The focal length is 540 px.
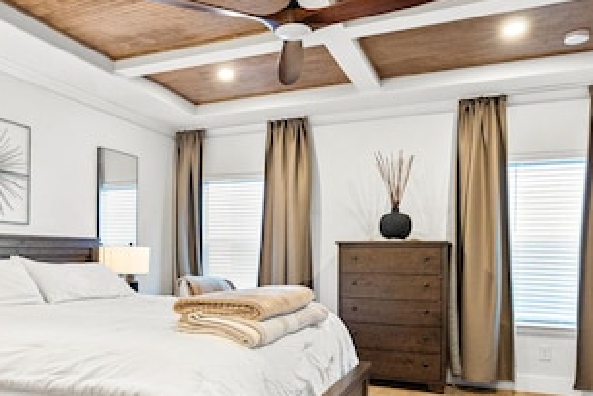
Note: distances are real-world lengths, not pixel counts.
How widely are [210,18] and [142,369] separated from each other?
8.49ft

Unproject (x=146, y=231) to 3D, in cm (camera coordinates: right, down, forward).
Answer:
(-161, 37, 554)

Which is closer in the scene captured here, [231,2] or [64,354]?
[64,354]

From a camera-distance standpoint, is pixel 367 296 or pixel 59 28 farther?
pixel 367 296

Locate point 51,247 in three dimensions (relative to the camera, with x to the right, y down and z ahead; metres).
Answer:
(-2.01, 0.40, 4.14)

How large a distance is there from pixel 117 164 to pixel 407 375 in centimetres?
333

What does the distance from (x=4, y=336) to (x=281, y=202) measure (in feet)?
12.0

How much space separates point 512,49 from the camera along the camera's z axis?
454 centimetres

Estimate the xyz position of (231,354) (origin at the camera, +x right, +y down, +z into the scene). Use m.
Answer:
(-0.26, 0.62, 2.05)

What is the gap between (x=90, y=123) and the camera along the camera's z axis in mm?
4819

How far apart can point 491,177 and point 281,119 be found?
208cm

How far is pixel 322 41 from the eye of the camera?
3936 mm

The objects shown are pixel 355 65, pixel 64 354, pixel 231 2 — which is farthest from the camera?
pixel 355 65

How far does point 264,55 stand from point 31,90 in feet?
6.11

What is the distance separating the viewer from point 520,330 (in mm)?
4974

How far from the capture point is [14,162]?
3.94 meters

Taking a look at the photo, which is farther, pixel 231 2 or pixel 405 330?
pixel 405 330

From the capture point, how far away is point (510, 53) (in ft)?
15.2

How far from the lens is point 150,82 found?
16.0 ft

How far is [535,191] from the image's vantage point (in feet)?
16.7

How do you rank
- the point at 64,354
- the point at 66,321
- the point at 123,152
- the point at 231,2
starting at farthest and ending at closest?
the point at 123,152
the point at 231,2
the point at 66,321
the point at 64,354

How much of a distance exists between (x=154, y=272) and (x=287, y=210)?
5.23 feet

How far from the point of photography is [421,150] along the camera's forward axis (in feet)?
17.7
